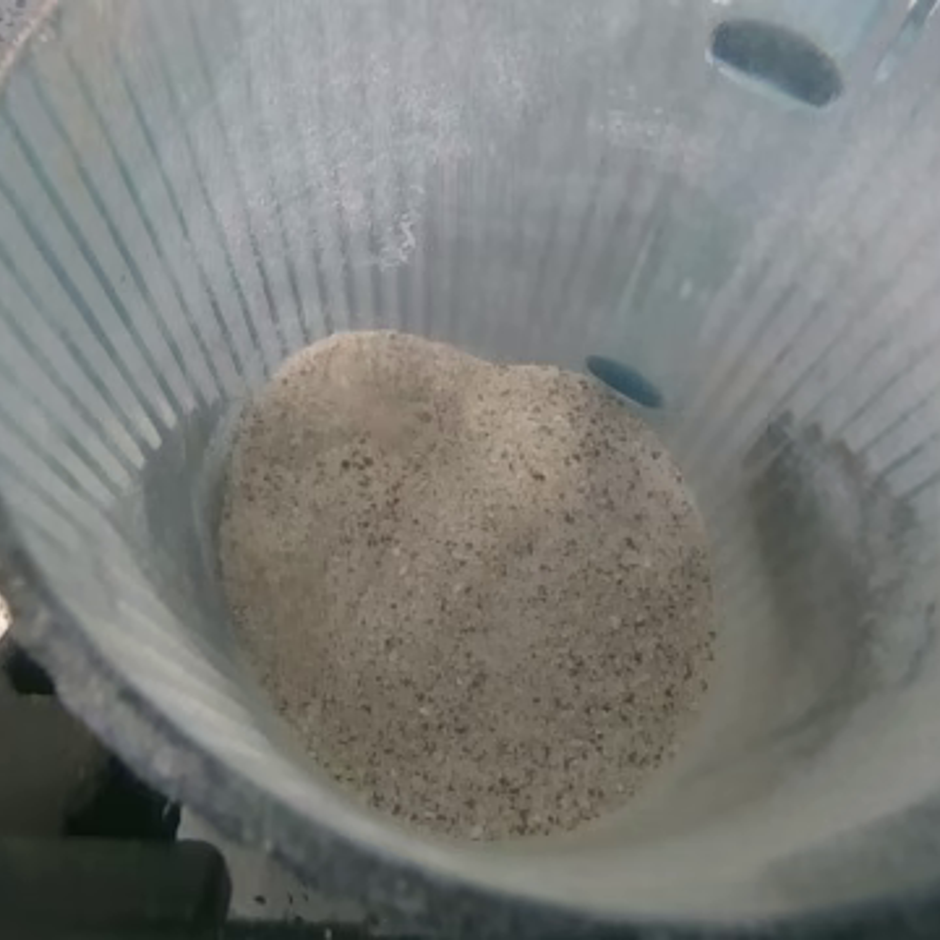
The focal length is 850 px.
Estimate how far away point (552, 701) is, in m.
0.139
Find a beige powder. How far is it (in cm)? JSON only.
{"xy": [466, 557], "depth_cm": 14.7}
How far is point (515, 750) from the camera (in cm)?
13.6
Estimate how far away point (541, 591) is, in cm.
14.6
